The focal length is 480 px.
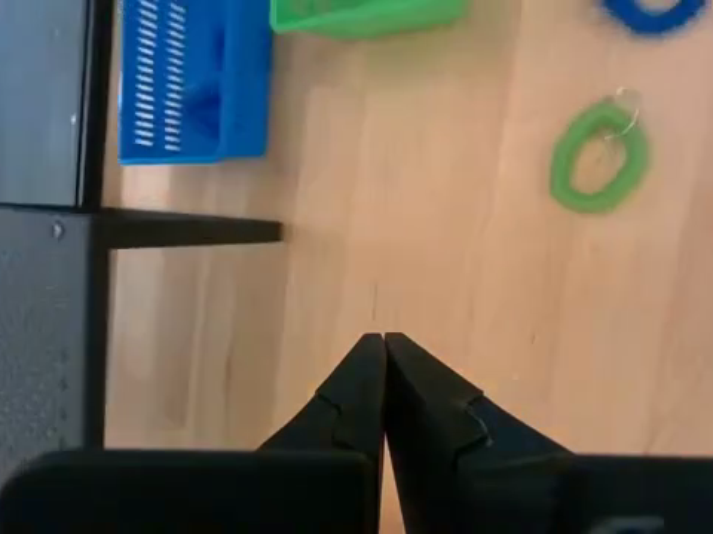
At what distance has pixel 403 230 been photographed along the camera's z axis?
0.31 metres

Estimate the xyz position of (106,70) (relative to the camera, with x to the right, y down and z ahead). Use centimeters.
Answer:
(-24.1, -18.9, 45.0)

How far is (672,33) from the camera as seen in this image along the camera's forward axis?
239 millimetres

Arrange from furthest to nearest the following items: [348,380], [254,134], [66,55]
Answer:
[66,55] > [254,134] > [348,380]

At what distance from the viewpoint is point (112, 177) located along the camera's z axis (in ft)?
1.50

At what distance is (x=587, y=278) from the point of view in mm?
260

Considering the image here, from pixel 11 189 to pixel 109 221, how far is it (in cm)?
244.1

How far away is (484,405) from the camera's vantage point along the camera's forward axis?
7.1cm

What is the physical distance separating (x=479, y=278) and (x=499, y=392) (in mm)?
68

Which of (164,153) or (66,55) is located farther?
(66,55)

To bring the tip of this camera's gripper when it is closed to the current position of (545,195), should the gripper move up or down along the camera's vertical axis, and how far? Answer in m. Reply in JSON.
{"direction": "up", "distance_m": 0.060}

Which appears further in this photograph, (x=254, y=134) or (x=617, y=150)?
(x=254, y=134)

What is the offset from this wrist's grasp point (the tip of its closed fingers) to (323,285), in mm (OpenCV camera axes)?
(-29, -7, 232)

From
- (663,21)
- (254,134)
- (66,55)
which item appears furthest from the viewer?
(66,55)

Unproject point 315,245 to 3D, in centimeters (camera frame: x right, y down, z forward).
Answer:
(-2.9, -1.5, 34.4)

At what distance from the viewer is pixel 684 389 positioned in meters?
0.24

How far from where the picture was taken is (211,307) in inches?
15.59

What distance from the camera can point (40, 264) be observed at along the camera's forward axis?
243mm

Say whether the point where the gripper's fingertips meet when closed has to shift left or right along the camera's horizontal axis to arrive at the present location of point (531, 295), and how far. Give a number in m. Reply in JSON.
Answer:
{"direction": "right", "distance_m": 0.093}

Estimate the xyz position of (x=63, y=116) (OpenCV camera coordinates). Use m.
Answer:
(-1.212, -0.623, 1.925)

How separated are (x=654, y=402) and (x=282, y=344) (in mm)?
236

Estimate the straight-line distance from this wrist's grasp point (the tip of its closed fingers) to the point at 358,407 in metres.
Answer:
0.04

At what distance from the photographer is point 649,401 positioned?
0.25 meters

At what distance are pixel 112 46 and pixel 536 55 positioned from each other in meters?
0.39

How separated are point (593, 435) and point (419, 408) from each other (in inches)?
9.07

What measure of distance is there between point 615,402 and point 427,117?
193 millimetres

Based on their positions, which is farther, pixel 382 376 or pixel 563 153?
pixel 563 153
